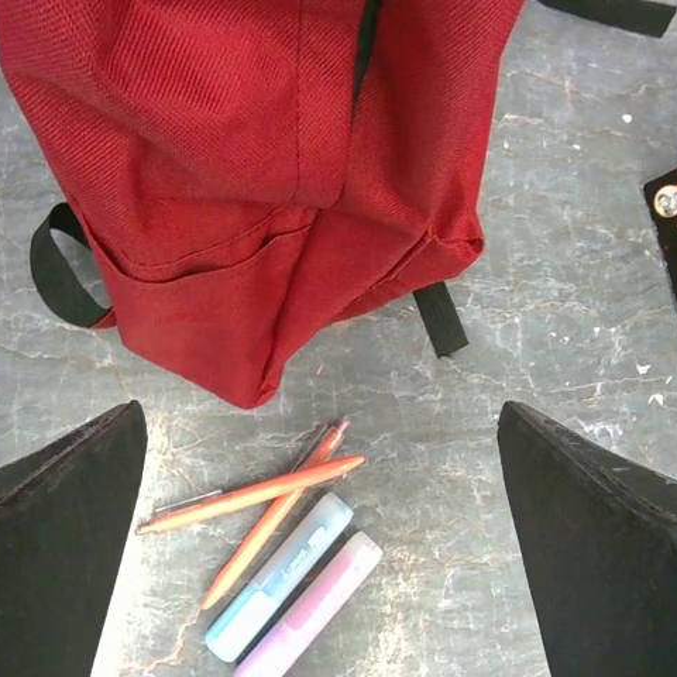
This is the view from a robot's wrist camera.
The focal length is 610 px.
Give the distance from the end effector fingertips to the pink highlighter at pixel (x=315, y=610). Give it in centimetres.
27.0 centimeters.
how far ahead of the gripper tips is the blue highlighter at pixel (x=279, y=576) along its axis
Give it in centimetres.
4.6 centimeters.
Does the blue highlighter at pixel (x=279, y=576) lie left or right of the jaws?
Left.
